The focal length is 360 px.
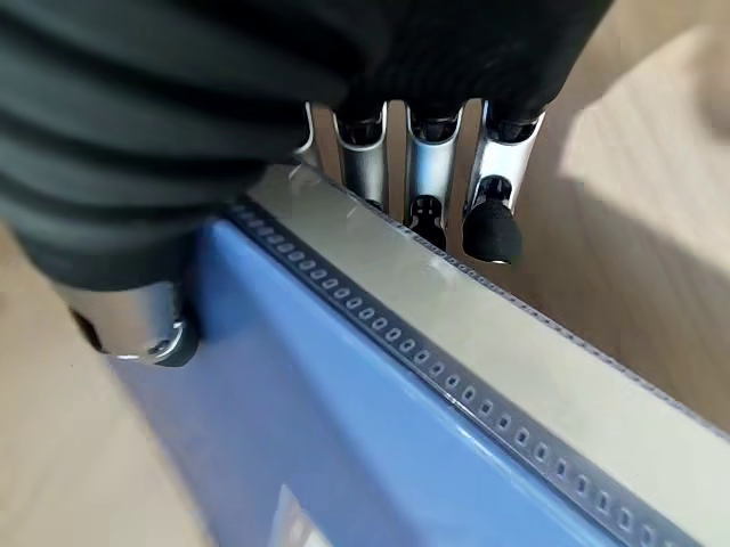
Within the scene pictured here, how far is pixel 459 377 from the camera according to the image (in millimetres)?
68

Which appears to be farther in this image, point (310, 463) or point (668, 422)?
point (310, 463)

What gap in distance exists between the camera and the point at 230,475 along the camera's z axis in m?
0.15

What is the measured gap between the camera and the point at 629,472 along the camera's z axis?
0.07 m

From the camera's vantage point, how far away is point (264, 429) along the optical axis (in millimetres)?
107

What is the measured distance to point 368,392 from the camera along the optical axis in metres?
0.07

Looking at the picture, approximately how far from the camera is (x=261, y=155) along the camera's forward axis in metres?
0.07

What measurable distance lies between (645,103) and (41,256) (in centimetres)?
19.2

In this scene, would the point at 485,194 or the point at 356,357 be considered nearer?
the point at 356,357

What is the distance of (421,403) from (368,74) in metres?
0.06

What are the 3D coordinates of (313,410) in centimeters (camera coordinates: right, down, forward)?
(-0.8, 2.9, 8.6)

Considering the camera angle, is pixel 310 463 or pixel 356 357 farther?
pixel 310 463

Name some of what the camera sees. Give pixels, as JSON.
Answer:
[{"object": "blue cover", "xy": [343, 400]}]

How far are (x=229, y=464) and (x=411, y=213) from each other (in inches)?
4.81

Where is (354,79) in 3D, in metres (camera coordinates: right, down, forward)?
(0.001, -0.037, 0.063)

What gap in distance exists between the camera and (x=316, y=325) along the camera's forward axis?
7.1 centimetres

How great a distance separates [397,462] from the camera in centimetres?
7.7
